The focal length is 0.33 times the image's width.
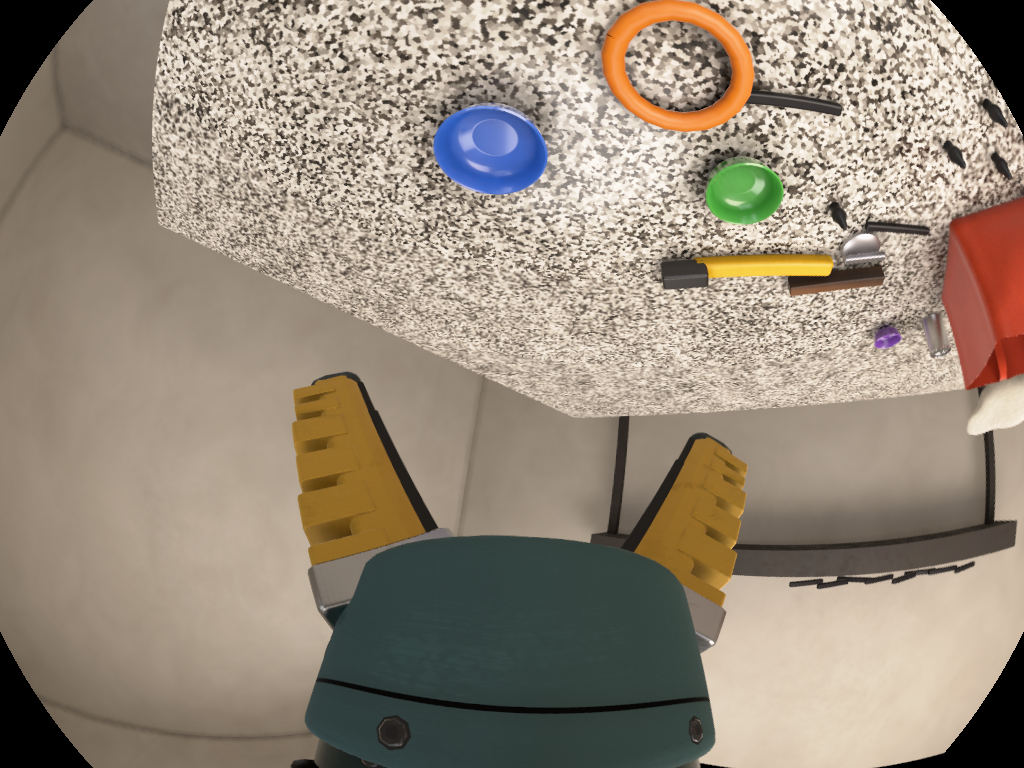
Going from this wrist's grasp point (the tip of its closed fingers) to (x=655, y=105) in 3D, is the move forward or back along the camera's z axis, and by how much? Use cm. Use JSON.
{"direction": "forward", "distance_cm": 6.2}

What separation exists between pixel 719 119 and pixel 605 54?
0.296 ft

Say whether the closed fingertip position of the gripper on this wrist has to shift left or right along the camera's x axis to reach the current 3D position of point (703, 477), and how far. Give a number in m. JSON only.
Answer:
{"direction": "right", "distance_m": 0.051}

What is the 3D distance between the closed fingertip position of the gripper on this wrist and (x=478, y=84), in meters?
0.26

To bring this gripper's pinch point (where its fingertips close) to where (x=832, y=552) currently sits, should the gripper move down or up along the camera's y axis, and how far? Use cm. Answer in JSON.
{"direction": "down", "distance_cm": 57.0}

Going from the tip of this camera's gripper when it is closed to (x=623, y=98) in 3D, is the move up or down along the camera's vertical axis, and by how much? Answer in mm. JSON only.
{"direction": "up", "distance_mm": 215}

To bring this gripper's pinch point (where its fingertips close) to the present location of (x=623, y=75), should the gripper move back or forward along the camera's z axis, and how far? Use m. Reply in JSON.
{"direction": "forward", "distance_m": 0.036}

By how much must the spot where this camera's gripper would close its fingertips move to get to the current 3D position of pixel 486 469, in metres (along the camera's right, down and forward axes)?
(-0.173, 0.543, 2.088)

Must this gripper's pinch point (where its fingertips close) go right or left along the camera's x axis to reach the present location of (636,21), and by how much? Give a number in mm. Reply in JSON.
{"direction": "right", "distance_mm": 69}

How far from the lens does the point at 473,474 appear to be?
226.7 centimetres

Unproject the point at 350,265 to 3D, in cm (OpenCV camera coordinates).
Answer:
(-24.1, -17.7, 45.2)

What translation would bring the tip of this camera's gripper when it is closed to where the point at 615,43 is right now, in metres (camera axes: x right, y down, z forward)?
(0.059, -0.230, 0.013)

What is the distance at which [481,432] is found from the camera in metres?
2.34

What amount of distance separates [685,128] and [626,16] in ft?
0.30

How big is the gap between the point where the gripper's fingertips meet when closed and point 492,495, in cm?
210.6

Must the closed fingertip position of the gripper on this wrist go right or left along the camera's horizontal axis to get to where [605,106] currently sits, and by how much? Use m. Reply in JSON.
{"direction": "right", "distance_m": 0.065}

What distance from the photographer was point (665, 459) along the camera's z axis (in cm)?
148.5

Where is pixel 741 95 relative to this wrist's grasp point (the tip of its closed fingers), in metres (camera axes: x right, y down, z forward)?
(0.146, -0.210, 0.015)

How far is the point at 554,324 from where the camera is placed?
560 millimetres
